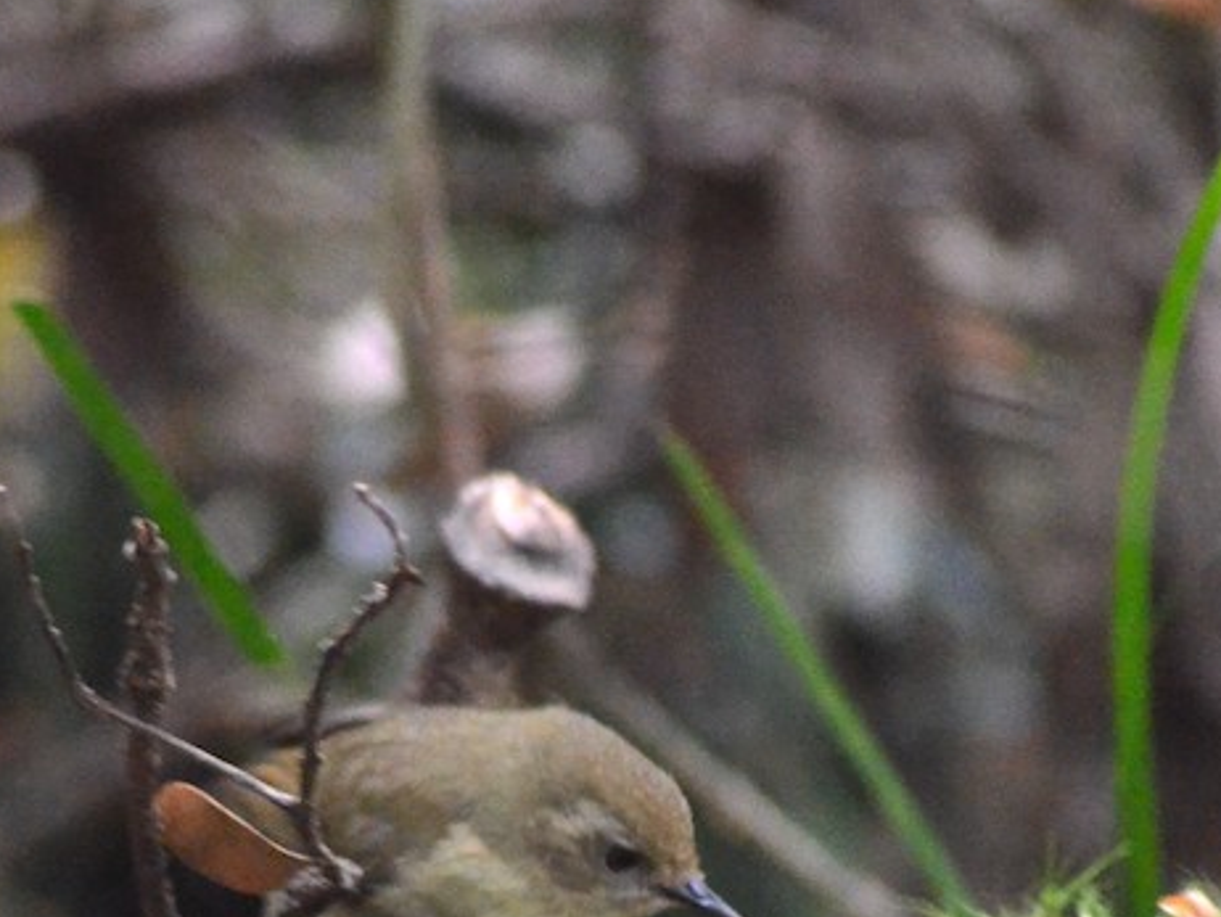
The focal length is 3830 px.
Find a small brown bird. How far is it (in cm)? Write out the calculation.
Position in the image: (461, 857)
Edge pixels: (162, 844), (696, 862)
Span in the image = √((696 - 162)² + (862 - 844)²) = 534 px
True span ≈ 11.8 cm
Distance = focal length × true span / span in the image = 3830 × 11.8 / 534 = 84.6 cm
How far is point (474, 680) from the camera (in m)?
0.900
